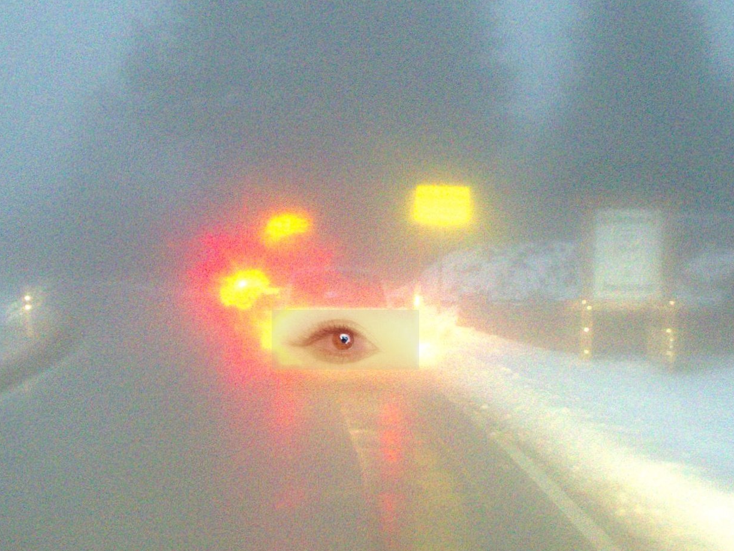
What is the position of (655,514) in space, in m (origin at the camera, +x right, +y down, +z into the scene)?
(1.76, 1.45, 12.53)

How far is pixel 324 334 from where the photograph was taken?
24.0 m

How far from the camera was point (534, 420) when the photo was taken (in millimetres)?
19061

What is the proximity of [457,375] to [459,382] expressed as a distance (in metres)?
0.50

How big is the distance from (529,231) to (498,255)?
68 cm

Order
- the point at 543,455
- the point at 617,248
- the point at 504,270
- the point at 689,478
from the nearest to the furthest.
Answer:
1. the point at 689,478
2. the point at 543,455
3. the point at 617,248
4. the point at 504,270

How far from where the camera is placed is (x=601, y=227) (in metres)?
28.2

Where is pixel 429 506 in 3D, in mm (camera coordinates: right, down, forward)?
(1041, 3855, 34495)

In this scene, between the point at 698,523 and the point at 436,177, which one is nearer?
the point at 698,523

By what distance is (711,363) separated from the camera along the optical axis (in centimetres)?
2799

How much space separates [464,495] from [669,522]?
892 inches

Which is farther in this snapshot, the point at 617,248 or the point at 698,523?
the point at 617,248

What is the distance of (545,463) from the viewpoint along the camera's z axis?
50.7ft

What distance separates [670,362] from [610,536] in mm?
16824

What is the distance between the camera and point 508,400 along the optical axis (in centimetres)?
2115

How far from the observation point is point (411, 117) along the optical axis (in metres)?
34.5

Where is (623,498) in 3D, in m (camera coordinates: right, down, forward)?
(1.66, 1.43, 13.23)

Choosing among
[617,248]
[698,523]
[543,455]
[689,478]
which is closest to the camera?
[698,523]

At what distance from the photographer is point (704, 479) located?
13.0m

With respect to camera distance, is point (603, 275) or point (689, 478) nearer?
point (689, 478)

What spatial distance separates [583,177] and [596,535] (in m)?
23.2

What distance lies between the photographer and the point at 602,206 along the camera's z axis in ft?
92.7

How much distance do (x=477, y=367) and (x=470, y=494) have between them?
8.80 metres
